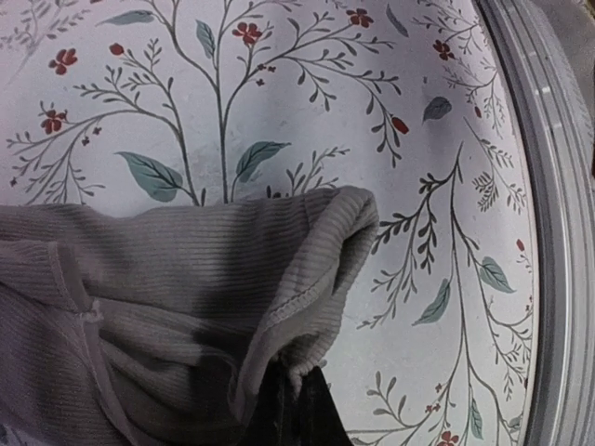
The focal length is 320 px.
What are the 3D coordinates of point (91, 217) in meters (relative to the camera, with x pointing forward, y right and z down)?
(0.098, -0.073, 0.000)

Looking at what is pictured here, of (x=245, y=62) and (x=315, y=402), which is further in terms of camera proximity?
(x=245, y=62)

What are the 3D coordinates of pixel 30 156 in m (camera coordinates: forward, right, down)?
(0.103, -0.115, -0.027)

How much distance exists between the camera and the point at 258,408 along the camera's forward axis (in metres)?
0.070

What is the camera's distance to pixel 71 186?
0.348ft

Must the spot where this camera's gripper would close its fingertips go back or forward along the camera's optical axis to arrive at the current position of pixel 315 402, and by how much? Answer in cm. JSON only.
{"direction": "back", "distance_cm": 2.4}

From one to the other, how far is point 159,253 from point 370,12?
0.185 m

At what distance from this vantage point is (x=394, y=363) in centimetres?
12.3

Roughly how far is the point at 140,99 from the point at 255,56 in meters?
0.058

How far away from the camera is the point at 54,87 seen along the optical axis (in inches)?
4.39

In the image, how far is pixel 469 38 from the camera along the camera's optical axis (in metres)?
0.193

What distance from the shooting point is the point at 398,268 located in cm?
13.3

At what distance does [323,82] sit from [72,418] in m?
0.180

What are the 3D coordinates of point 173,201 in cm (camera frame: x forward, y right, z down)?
(11.6, -4.7, -0.7)

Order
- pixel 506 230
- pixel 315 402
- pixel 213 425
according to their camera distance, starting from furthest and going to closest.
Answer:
pixel 506 230, pixel 213 425, pixel 315 402

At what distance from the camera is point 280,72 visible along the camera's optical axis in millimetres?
141

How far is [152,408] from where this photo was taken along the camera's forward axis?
0.293ft

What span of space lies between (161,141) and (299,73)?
73 mm

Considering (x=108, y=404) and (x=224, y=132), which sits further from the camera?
(x=224, y=132)

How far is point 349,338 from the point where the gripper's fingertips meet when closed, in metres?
0.035

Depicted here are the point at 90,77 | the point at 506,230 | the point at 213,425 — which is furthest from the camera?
the point at 506,230

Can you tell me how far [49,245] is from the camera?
8.1 centimetres

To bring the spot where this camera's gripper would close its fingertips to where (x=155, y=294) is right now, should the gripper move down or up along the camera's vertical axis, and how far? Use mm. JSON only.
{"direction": "up", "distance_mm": 26}

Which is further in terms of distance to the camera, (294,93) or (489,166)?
(489,166)

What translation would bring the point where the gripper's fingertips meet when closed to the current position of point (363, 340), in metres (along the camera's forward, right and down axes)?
(0.029, 0.028, -0.001)

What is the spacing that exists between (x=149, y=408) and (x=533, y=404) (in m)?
0.226

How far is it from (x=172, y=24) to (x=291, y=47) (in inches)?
2.50
